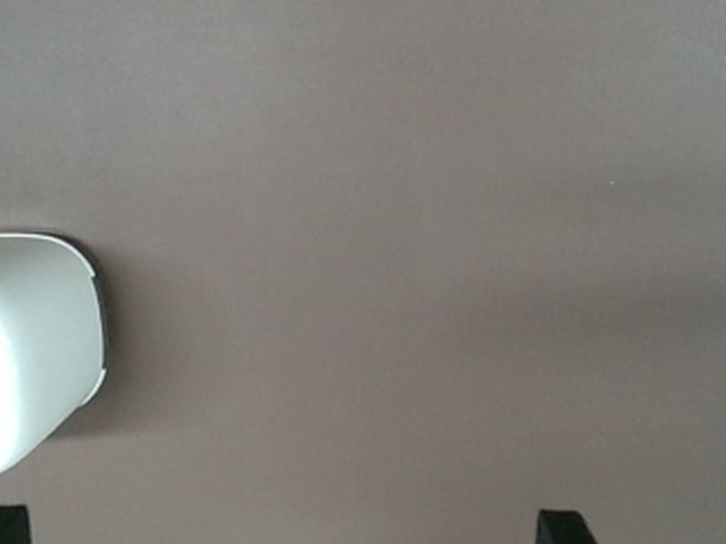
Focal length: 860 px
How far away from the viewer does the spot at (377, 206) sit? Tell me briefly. Approximately 24.5 in.
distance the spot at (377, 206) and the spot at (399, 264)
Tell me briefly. approx 1.8 in
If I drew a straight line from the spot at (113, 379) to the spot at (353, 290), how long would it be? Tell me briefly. Roughly 7.6 in.
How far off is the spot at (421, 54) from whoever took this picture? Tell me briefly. Its depth is about 23.7 in.
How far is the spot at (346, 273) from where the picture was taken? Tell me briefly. 24.8 in or so.
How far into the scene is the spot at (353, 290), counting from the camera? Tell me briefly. It's 24.9 in away.
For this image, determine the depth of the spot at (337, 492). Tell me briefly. The camera is 26.0 in from the spot at (337, 492).
